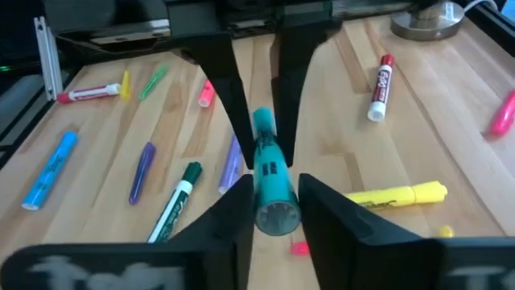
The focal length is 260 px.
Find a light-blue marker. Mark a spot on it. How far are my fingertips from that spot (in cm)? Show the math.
Where the fingertips would meet: pixel (281, 187), depth: about 10.9 cm
Light-blue marker: pixel (33, 202), depth: about 30.9 cm
Forward = object depth - fingertip depth = 30.9 - 10.9 = 20.0 cm
Right of the fingertips: about -27.6 cm
Down from the fingertips: about 5.3 cm
Total distance = sqrt(forward^2 + right^2 + down^2) = sqrt(20.0^2 + (-27.6)^2 + 5.3^2) = 34.5 cm
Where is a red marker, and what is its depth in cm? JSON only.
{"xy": [99, 92], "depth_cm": 45.0}
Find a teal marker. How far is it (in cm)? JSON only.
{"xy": [278, 212], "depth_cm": 9.7}
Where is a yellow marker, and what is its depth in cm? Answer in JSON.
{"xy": [428, 192], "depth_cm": 23.0}
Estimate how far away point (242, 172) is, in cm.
30.0
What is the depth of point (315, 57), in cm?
42.0
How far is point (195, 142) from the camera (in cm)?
34.5
